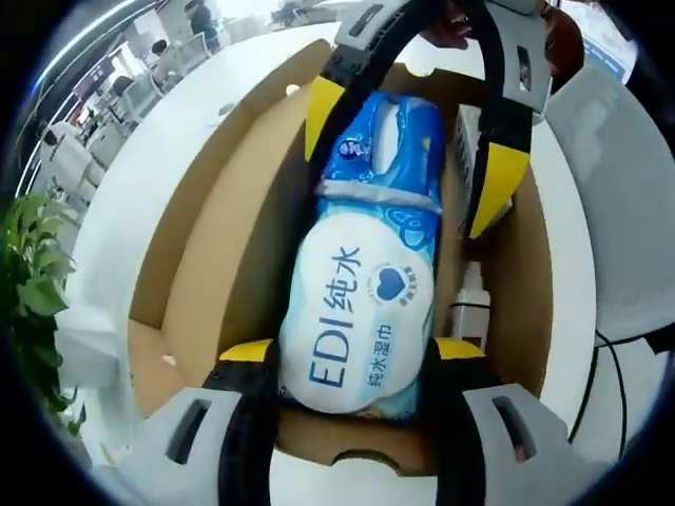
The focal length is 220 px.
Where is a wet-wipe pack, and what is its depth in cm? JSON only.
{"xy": [357, 324], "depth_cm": 10.5}
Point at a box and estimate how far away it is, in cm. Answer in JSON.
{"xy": [214, 279], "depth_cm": 10.7}
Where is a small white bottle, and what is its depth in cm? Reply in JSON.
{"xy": [471, 306], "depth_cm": 13.2}
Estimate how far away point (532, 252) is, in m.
0.10
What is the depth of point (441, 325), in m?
0.15
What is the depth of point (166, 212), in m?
0.17
